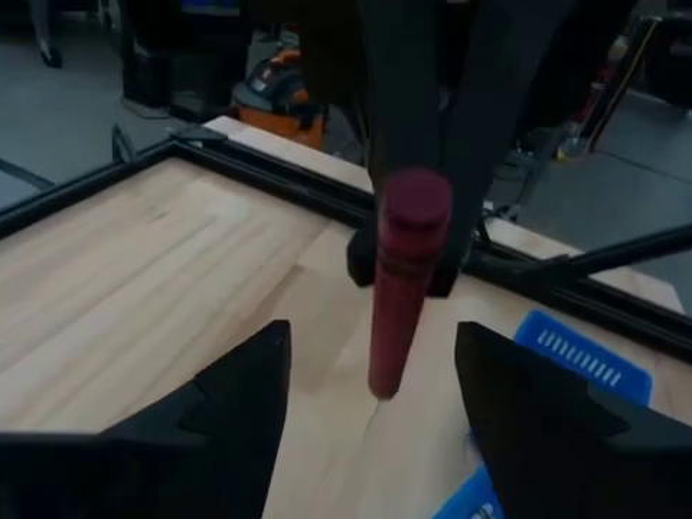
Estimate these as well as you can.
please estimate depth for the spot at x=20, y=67 ~116.6 in
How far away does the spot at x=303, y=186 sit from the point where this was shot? ~25.4 in
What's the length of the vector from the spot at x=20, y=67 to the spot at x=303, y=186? ~130.1 in
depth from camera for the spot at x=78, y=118 ~101.2 in
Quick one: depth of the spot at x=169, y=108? ~115.3 in
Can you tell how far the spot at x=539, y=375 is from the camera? ~3.0 in
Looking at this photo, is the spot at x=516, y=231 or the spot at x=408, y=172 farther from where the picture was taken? the spot at x=516, y=231
